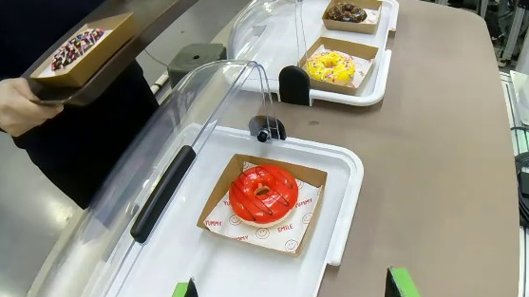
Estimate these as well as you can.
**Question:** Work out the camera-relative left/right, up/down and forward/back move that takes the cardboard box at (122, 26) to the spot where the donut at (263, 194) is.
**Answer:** 17.3 cm to the right, then 21.0 cm down, then 8.8 cm forward.

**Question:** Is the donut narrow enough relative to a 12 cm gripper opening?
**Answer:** Yes.

